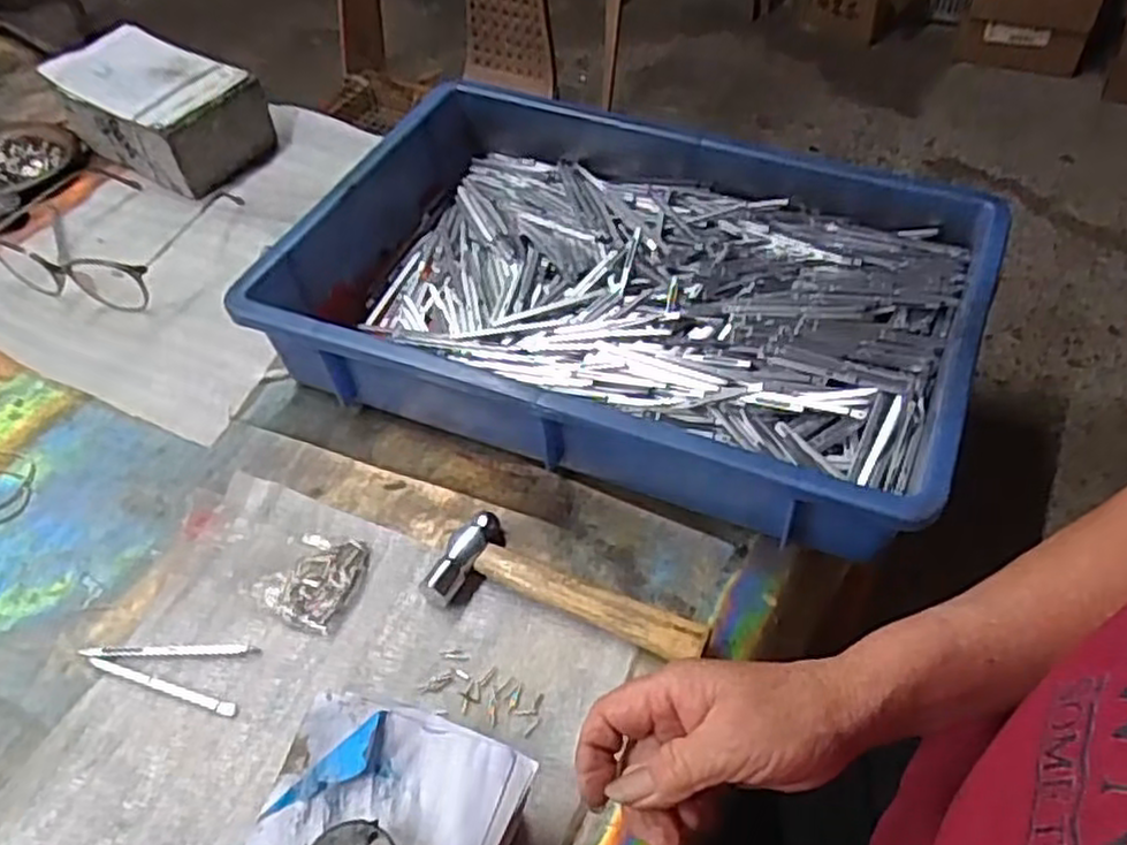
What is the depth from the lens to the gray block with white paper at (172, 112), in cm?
71.4
